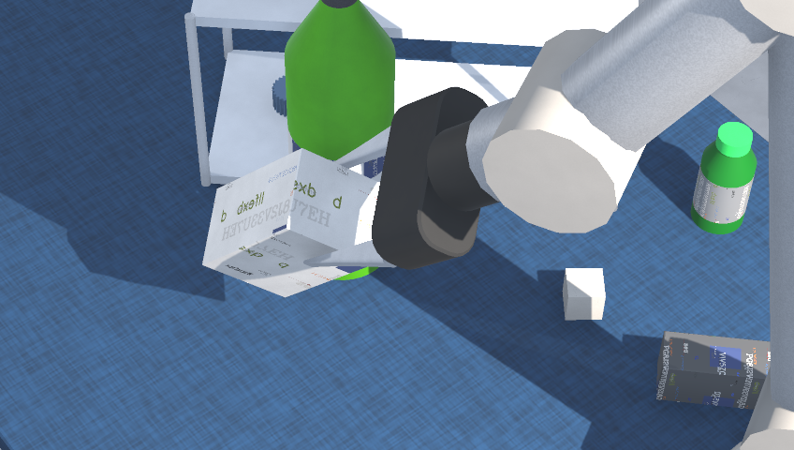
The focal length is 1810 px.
Prompt: Along the viewing direction, how far away is the box at 289,222?
Response: The range from the camera to the box at 289,222 is 136 cm.

Prompt: So how far is the block at 583,293 from the bottle at 725,180?
Response: From the block at 583,293 to the bottle at 725,180 it is 16 cm.

Prompt: Let me check the distance from the box at 289,222 to pixel 108,277.
Response: The estimated distance from pixel 108,277 to the box at 289,222 is 29 cm.

Prompt: Which is closest to the camera between pixel 580,174 and pixel 250,307?
Response: Checking pixel 580,174 against pixel 250,307, the one with less depth is pixel 580,174.

Prompt: Between pixel 288,280 and pixel 250,307, what's the distance?
Response: The actual distance between pixel 288,280 and pixel 250,307 is close to 12 cm.

Prompt: Not the pixel distance, the real one: how far is pixel 580,174 from pixel 324,165?
Response: The real-world distance between pixel 580,174 and pixel 324,165 is approximately 31 cm.

